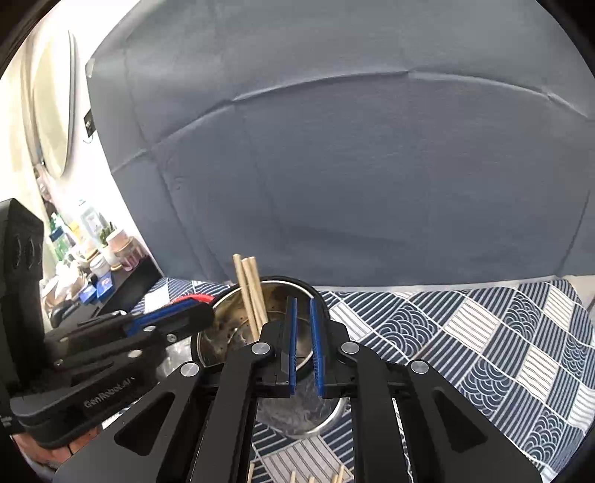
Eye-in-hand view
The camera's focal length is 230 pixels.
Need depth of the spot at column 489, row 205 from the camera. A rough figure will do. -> Roughly 0.21 metres from the viewpoint.
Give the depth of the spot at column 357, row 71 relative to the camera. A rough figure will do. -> I'd say 0.18 metres.
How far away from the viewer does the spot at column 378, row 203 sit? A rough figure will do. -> That's 0.27 metres.
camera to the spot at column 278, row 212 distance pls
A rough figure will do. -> Looks like 0.32 metres.
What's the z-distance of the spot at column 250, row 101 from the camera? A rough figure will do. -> 0.23 metres from the camera.
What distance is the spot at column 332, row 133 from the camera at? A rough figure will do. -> It's about 0.23 metres away.
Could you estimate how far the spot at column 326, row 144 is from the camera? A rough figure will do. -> About 0.24 metres from the camera.
